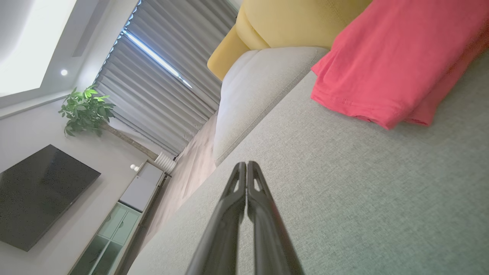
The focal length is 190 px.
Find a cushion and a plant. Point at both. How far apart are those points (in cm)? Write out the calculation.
Cushion: at (252, 101), depth ~ 67.5 cm
Plant: at (87, 110), depth ~ 275.1 cm
Difference across the image ~ 242.2 cm
Depth difference = 275.1 - 67.5 = 207.6 cm
Total distance = sqrt(difference across the image**2 + depth difference**2) = sqrt(242.2**2 + 207.6**2) = 319.0 cm
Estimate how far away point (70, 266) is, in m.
1.70
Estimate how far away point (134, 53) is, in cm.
318.9
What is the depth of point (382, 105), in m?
0.16
